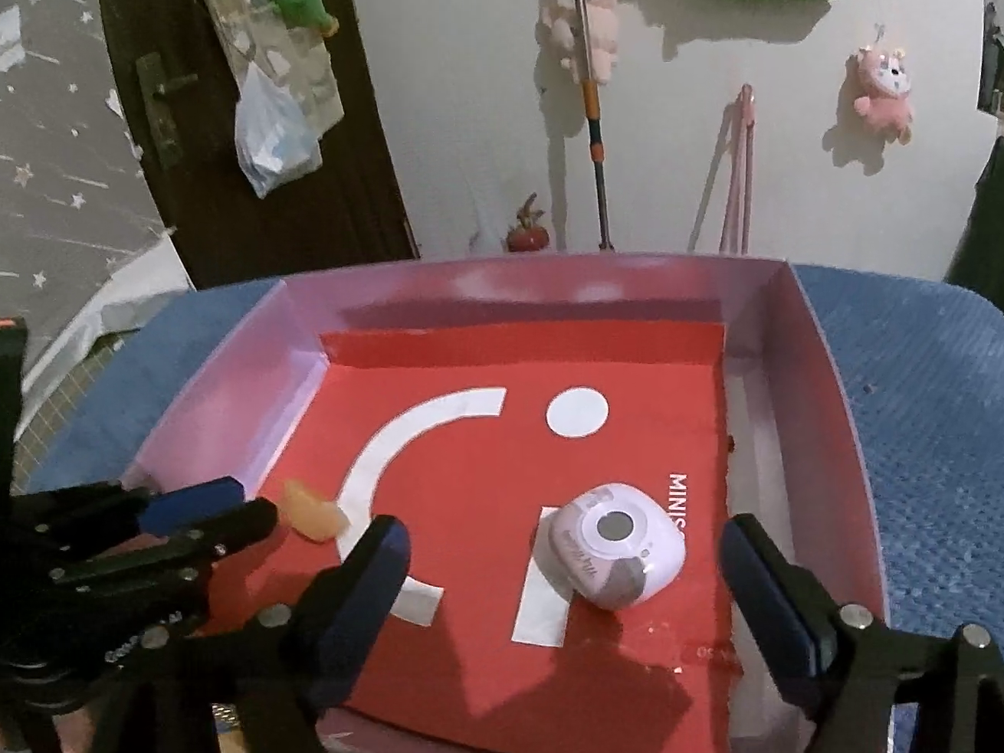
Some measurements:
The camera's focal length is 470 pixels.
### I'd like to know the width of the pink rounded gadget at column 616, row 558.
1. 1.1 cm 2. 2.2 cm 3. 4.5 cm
3

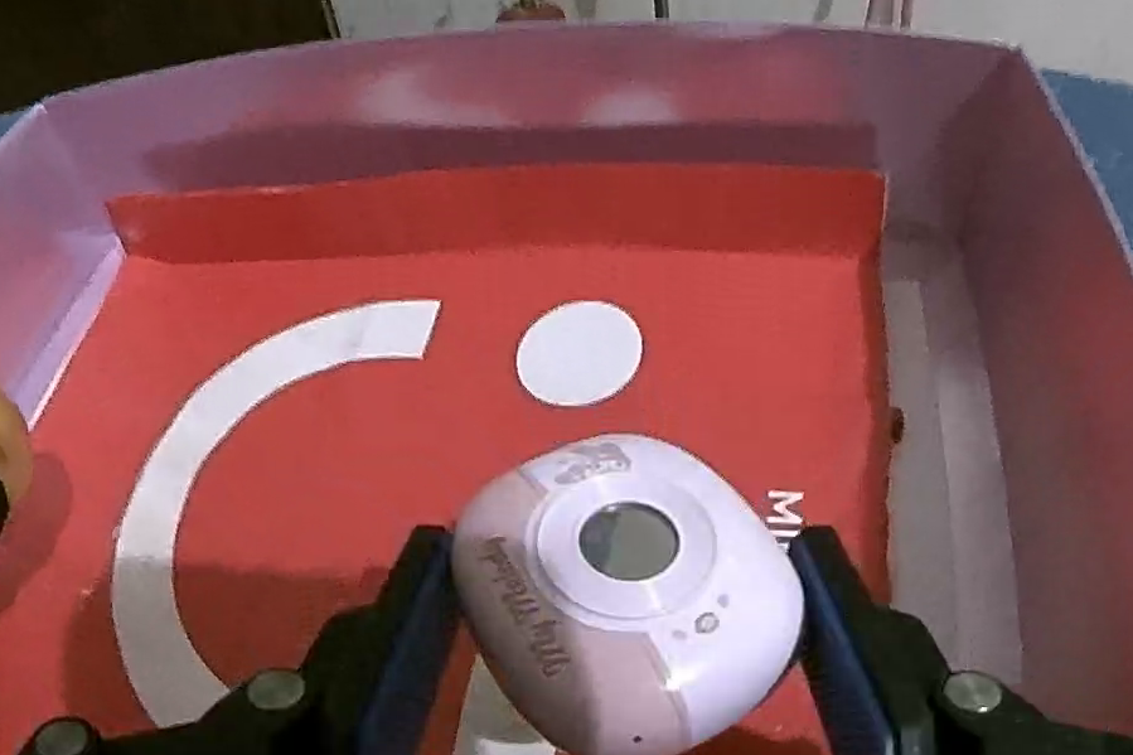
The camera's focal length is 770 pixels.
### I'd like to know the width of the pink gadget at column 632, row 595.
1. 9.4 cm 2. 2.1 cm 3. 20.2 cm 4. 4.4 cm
4

